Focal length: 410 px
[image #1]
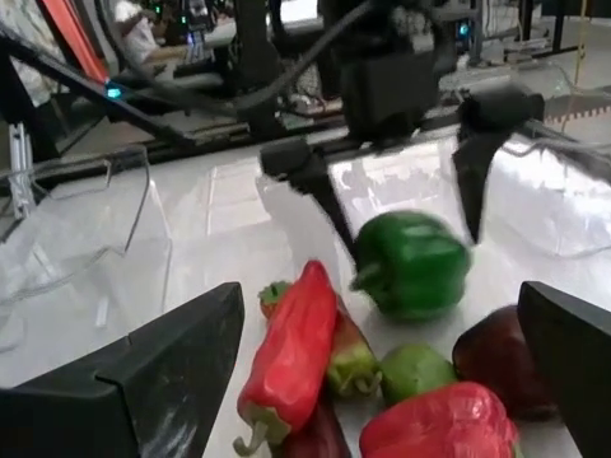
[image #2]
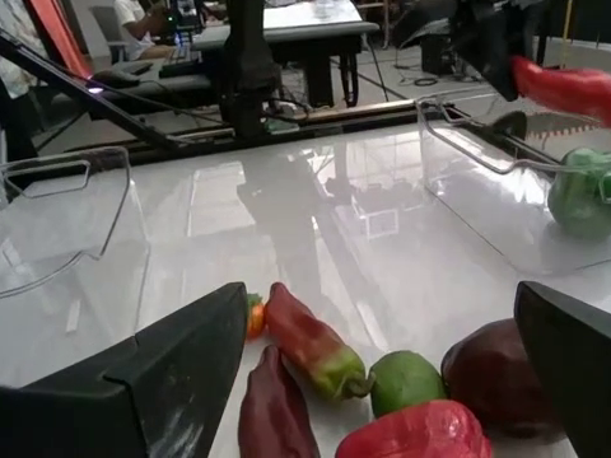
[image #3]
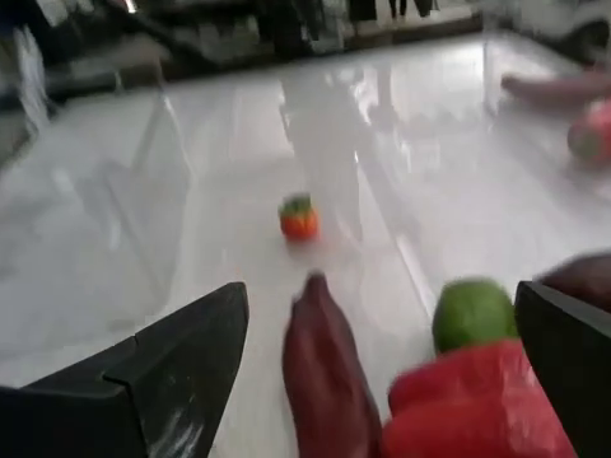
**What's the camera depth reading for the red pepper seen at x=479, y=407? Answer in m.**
0.150 m

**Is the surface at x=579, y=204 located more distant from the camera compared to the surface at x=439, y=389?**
Yep

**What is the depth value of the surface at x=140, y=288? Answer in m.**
0.322 m

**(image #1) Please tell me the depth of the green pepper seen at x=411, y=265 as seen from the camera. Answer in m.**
0.274 m

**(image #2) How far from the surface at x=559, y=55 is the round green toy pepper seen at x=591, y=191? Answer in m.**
5.250 m

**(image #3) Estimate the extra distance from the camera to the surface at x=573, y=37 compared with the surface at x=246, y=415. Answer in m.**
0.292 m

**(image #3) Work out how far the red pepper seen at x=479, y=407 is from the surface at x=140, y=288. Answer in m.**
0.256 m

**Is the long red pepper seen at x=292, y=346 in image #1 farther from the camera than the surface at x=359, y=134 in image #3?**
Nope

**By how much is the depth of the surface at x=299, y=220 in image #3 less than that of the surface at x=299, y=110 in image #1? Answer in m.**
0.462 m

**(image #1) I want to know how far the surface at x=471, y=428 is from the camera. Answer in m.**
0.173 m

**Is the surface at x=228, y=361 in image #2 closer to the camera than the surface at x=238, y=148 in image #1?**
Yep

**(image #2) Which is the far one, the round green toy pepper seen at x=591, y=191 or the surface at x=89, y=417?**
The round green toy pepper seen at x=591, y=191

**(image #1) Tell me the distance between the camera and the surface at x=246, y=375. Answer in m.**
0.301 m

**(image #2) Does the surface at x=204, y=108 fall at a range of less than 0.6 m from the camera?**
Nope

